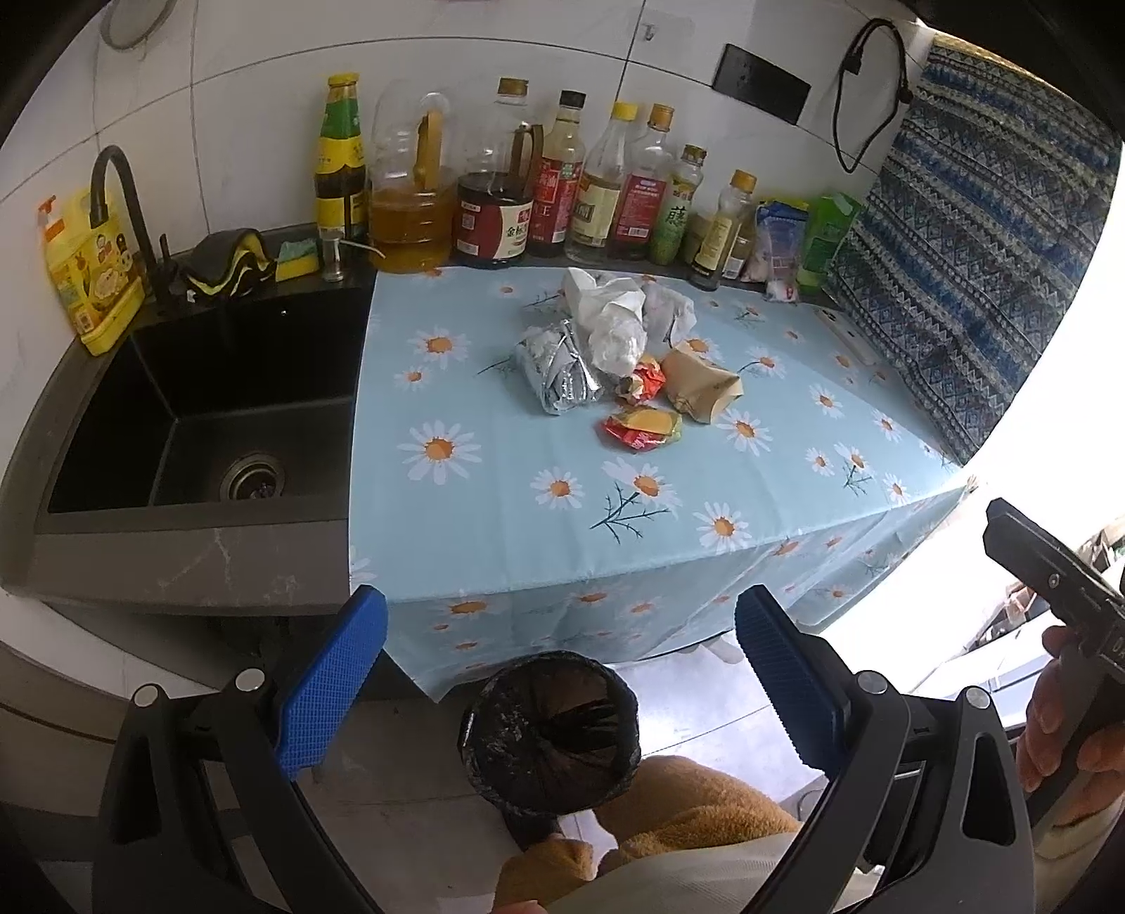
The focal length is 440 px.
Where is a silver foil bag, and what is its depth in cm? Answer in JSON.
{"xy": [560, 373], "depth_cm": 35.9}
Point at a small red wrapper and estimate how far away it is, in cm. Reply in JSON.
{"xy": [647, 384], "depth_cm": 38.8}
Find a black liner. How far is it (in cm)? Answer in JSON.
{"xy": [553, 735], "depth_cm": 62.8}
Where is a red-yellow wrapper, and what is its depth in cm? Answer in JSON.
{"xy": [644, 429], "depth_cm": 37.4}
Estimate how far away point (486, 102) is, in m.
0.361
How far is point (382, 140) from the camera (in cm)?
37.3
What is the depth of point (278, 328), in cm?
46.2
